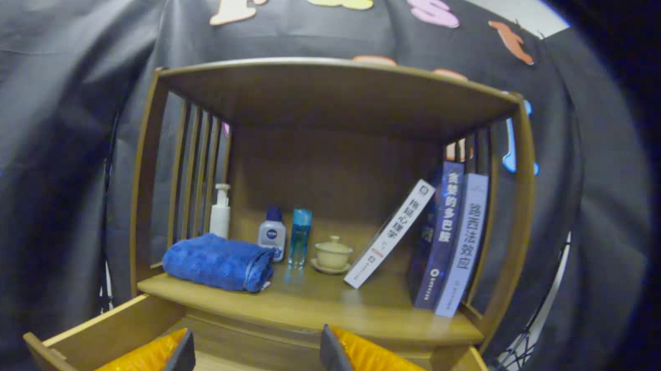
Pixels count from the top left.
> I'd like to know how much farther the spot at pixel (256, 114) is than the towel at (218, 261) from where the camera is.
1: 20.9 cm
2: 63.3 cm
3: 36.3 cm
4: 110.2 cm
1
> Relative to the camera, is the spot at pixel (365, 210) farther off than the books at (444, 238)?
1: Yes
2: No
1
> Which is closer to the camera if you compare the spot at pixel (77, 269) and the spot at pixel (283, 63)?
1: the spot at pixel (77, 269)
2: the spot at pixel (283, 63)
2
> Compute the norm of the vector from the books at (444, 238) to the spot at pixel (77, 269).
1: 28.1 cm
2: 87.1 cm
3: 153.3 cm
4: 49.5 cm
2
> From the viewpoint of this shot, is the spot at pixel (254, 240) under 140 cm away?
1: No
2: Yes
2
